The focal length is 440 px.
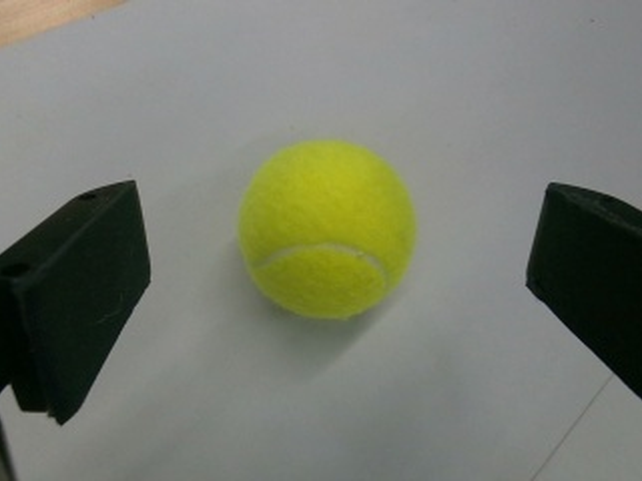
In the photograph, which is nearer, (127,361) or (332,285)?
(332,285)

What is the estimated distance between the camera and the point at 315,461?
0.164 meters

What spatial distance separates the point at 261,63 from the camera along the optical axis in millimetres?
230

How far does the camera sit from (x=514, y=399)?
191mm

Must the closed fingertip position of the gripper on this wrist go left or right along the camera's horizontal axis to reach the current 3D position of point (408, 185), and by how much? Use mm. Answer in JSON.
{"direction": "right", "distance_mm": 42}

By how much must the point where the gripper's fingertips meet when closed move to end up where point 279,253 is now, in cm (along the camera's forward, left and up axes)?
(3.3, 1.6, -0.9)

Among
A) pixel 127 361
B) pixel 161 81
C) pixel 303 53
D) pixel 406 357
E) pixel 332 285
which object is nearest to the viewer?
pixel 332 285

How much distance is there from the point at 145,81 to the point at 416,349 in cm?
18.1

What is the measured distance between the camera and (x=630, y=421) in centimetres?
20.0

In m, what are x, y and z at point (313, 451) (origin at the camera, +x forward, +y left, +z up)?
(0.165, 0.003, -0.081)

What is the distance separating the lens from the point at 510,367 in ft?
0.644

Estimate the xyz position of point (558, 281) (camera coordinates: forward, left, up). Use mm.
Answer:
(87, -47, -8)

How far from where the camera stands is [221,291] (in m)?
0.181

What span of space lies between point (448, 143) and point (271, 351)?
145mm

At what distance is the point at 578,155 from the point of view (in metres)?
0.255

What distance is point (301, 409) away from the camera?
0.557 ft

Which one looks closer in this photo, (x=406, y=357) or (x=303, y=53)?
(x=406, y=357)

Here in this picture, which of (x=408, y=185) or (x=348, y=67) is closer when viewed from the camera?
(x=408, y=185)

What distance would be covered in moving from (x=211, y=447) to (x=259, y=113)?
0.153 metres

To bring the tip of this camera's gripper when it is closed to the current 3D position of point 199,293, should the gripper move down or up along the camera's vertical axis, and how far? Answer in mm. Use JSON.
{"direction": "down", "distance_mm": 27}

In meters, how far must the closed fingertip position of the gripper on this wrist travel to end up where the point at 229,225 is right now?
0.095

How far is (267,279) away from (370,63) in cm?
15.5

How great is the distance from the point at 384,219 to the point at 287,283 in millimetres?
38

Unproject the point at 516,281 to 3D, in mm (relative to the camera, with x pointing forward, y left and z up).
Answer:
(214, -95, -20)

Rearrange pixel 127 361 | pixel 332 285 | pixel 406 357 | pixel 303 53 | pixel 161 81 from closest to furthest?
pixel 332 285, pixel 127 361, pixel 406 357, pixel 161 81, pixel 303 53

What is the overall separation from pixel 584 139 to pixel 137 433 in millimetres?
280

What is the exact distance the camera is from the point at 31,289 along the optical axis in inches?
2.39
